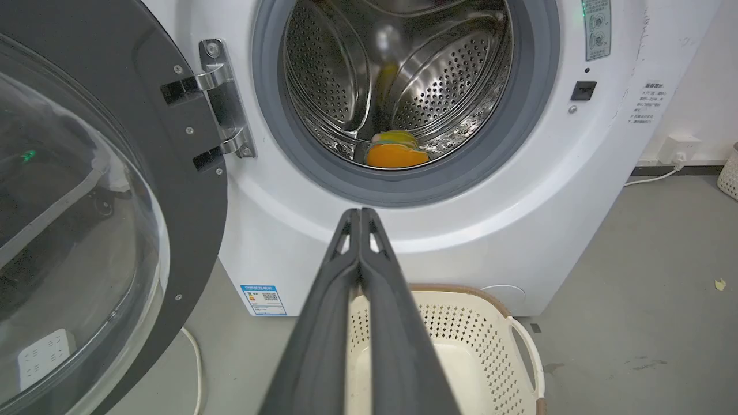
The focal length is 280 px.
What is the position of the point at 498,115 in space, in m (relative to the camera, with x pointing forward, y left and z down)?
(0.374, -0.178, -0.112)

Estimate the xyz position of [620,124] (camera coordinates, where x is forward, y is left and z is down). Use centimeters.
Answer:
(31.2, -29.4, -8.6)

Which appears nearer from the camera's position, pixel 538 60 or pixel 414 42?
pixel 538 60

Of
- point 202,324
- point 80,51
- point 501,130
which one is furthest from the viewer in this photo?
point 202,324

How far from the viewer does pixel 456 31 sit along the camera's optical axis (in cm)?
63.0

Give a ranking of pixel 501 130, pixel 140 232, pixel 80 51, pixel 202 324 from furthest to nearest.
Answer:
pixel 202 324 > pixel 501 130 > pixel 140 232 > pixel 80 51

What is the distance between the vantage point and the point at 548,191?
0.38 m

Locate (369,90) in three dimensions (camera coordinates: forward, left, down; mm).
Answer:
(712, -11, -275)

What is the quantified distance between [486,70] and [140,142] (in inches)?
27.03

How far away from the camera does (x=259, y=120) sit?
1.158 feet

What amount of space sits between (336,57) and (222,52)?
0.41 m

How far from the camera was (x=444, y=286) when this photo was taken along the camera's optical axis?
498mm

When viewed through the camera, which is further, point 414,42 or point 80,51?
point 414,42

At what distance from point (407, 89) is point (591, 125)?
0.46 metres

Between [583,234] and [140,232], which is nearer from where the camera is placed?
[140,232]

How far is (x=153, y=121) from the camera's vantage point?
0.25m

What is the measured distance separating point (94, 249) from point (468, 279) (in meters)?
0.51

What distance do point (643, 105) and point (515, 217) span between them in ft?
0.63

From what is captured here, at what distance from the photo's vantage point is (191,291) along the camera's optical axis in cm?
34.0

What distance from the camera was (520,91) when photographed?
32.9 centimetres

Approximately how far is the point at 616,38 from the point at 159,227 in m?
0.47

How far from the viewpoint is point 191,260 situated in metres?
0.33

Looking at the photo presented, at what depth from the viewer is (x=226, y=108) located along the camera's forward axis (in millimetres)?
337
